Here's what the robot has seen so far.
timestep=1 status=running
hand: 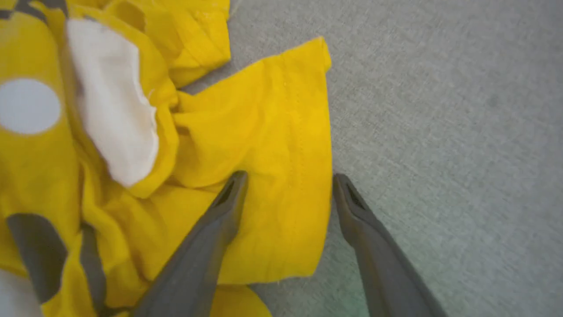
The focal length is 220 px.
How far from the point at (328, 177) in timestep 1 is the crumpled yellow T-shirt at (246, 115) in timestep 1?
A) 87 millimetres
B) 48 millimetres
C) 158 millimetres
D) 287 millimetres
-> B
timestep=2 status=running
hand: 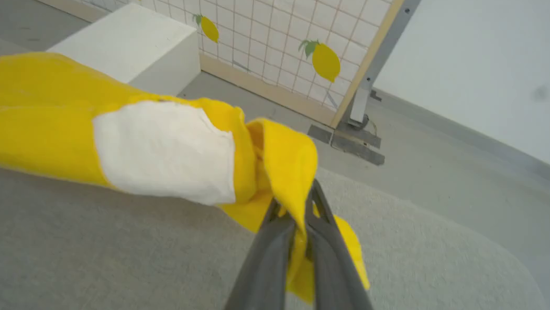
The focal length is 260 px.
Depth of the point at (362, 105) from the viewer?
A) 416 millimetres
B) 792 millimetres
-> B
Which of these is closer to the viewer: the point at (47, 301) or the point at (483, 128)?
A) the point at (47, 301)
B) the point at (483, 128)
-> A
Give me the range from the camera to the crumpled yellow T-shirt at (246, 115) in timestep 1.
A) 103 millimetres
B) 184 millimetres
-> A
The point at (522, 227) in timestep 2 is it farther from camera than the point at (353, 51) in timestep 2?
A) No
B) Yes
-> B
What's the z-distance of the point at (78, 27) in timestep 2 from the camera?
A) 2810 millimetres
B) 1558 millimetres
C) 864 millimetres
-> C
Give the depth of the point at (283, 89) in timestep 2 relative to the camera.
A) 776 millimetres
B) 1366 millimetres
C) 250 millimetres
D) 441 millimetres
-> A
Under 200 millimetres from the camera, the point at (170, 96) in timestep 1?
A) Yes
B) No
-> A
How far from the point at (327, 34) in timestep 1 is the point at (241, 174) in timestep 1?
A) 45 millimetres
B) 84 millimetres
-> B
